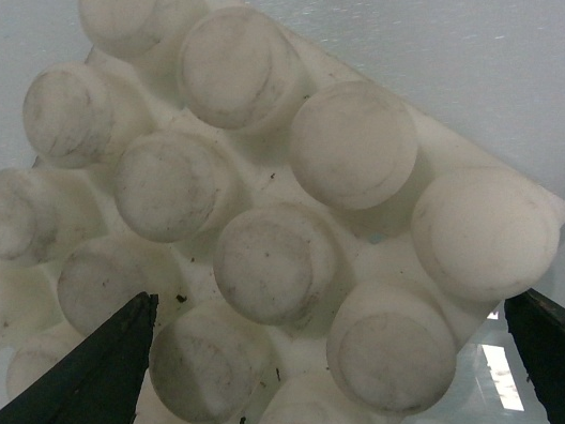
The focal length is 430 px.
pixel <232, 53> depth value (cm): 8.8
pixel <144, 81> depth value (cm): 11.2
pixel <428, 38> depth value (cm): 11.0
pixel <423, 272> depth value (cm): 9.9
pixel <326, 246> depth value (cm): 9.1
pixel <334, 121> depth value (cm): 8.3
